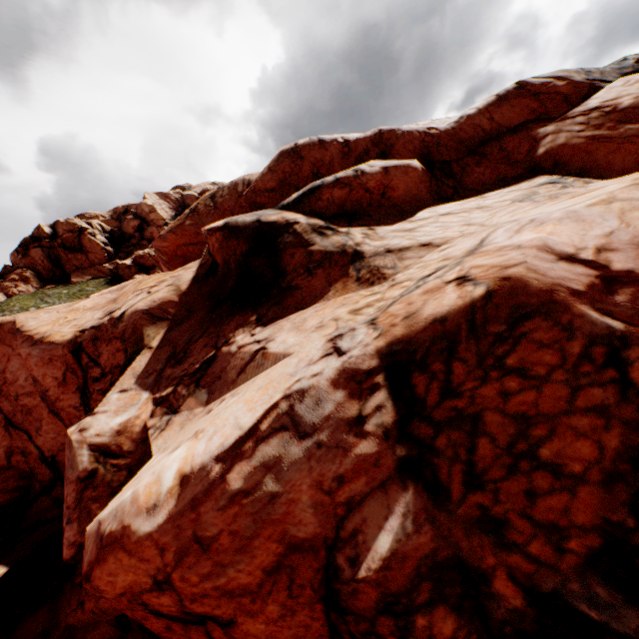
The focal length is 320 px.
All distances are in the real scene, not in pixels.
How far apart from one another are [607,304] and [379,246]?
7.39 meters

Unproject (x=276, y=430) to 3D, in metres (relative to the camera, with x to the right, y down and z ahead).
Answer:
(-0.78, 1.99, 5.71)

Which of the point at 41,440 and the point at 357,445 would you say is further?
the point at 41,440

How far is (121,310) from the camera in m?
15.2

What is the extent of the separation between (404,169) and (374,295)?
8883 millimetres

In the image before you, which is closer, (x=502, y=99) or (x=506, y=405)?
(x=506, y=405)

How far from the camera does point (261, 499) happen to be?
508 cm

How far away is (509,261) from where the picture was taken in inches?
226

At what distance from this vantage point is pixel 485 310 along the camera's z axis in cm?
530

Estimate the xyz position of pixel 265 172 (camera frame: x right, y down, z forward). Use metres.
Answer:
(-3.45, -9.33, 20.23)

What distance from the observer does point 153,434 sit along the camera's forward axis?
970cm

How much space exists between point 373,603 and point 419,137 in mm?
19283

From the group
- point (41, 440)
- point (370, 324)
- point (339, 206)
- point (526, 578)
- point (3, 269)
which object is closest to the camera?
point (526, 578)

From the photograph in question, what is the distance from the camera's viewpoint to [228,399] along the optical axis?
888cm

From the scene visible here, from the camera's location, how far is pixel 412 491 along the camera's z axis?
4.77 metres

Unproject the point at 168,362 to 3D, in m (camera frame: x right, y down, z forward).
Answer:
(-5.81, 1.67, 12.27)

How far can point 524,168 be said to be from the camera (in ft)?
47.1

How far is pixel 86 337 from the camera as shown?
49.7 feet

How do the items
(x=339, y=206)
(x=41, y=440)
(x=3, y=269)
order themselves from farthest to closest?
(x=3, y=269) > (x=41, y=440) > (x=339, y=206)

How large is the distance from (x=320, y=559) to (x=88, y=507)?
309 inches

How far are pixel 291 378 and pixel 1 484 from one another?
19.8 metres

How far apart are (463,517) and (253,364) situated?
6586mm

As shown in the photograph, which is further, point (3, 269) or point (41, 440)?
point (3, 269)
